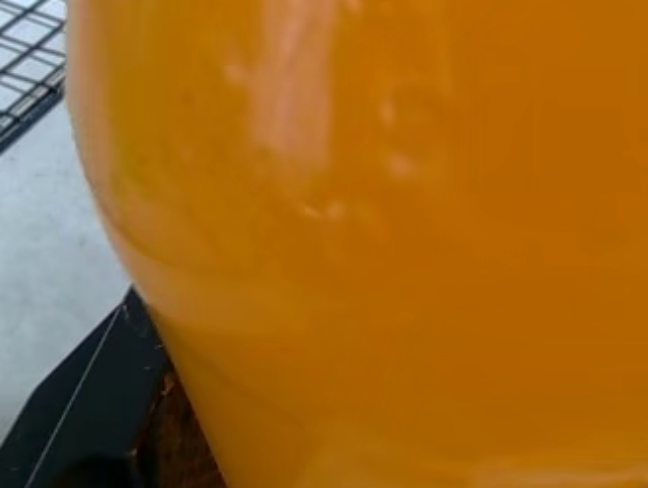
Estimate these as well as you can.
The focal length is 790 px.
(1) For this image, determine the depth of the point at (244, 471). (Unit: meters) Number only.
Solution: 0.066
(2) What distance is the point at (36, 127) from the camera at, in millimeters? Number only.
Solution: 196
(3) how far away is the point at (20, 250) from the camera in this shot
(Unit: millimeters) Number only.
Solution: 170
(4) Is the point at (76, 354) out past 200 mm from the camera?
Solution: nope
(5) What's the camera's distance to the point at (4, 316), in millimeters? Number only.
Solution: 159
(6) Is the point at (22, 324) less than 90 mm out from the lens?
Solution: nope
